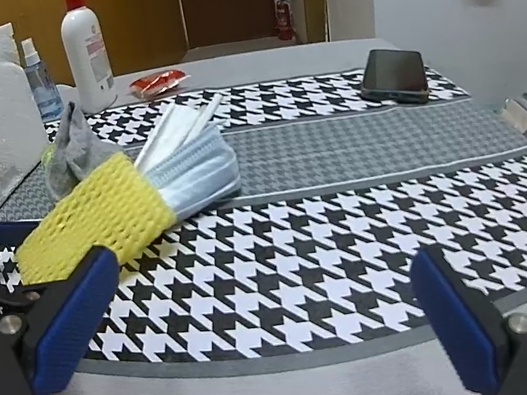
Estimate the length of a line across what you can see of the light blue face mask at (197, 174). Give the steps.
Physical size ≈ 4.6 cm
Edge pixels: (178, 148), (217, 200)
Size in pixels = √((217 − 178)² + (200 − 148)²) = 65 px
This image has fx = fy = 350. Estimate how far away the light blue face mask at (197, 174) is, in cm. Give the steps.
Distance = focal length × physical size ÷ size in pixels = 350 × 4.6 ÷ 65 = 24.8 cm
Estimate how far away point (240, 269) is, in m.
0.20
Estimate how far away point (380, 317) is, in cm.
15.4
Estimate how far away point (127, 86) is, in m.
0.52
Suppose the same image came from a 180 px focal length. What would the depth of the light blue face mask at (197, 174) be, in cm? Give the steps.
Distance = focal length × physical size ÷ size in pixels = 180 × 4.6 ÷ 65 = 12.7 cm
